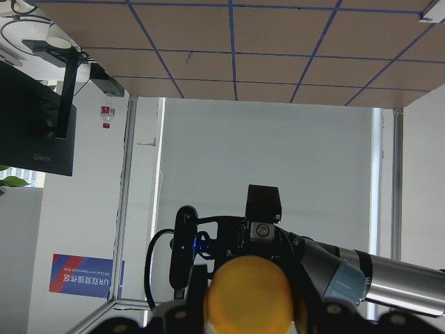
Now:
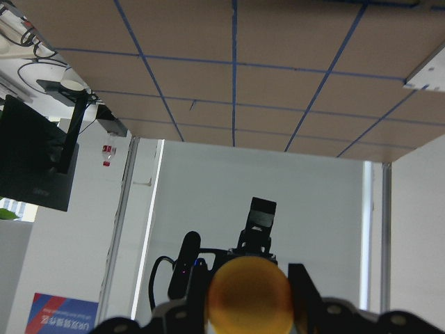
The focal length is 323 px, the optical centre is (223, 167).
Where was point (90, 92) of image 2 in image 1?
[79, 50]
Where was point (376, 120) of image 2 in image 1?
[388, 62]
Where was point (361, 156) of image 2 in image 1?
[371, 103]
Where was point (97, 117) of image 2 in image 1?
[91, 77]
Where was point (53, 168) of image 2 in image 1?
[51, 132]
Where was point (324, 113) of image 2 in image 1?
[331, 57]
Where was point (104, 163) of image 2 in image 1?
[104, 125]
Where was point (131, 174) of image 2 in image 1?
[132, 135]
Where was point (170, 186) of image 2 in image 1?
[174, 144]
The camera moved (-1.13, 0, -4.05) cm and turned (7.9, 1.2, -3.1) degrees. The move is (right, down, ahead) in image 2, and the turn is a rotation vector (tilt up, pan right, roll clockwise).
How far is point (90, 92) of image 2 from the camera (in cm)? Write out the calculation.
Match in image 1: (79, 50)
Lens distortion: small
Corrected for the turn = (79, 50) rotated by (-7.9, -1.2, 3.1) degrees = (82, 90)
Shift in x = 82 - 90 = -8 px, too small to triangulate
Depth by eye ≈ 123.4 cm
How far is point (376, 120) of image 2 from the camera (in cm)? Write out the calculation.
Match in image 1: (388, 62)
Lens distortion: small
Corrected for the turn = (388, 62) rotated by (-7.9, -1.2, 3.1) degrees = (378, 119)
Shift in x = 378 - 376 = 2 px, too small to triangulate
Depth by eye ≈ 106.0 cm
